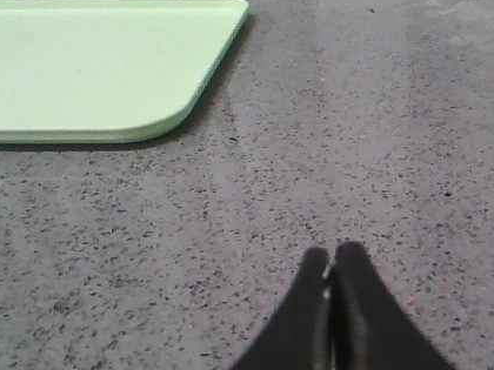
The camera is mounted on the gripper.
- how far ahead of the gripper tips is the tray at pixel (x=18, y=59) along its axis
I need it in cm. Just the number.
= 33
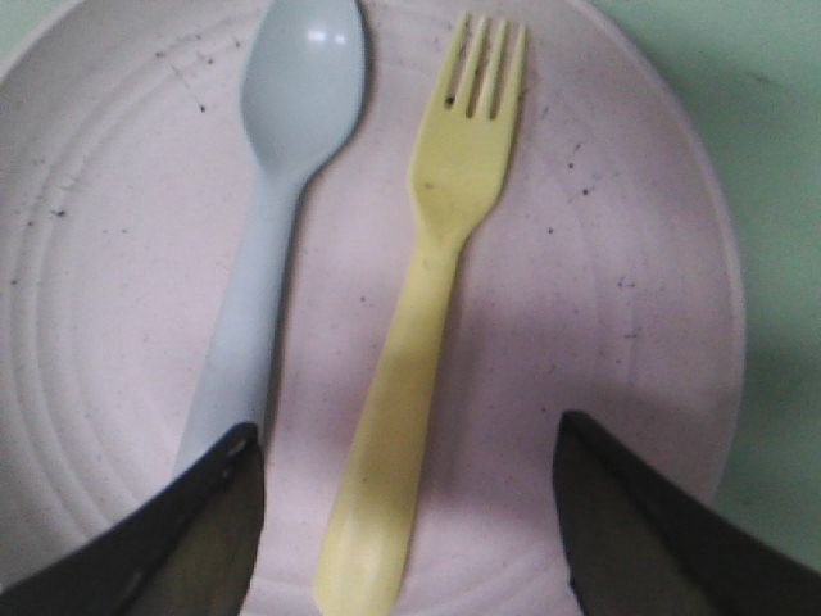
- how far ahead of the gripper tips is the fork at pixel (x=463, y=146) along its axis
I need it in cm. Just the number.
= 8
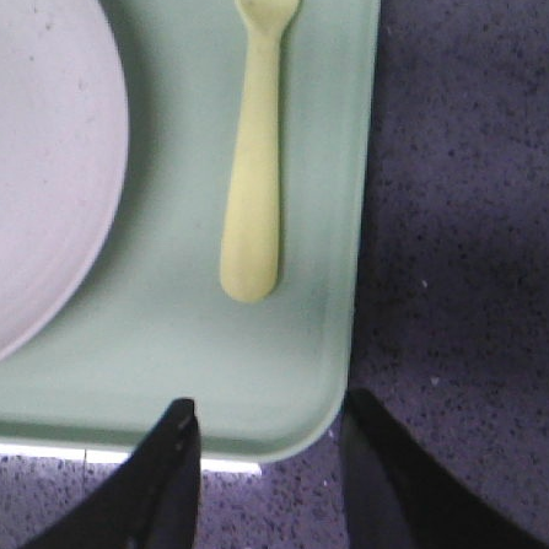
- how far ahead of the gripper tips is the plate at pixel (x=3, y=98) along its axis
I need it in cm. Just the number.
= 14
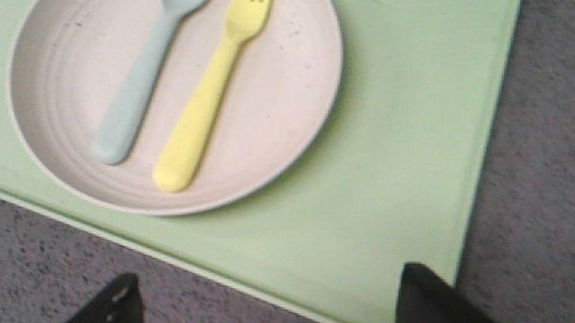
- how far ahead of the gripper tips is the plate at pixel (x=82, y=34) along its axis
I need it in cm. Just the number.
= 27
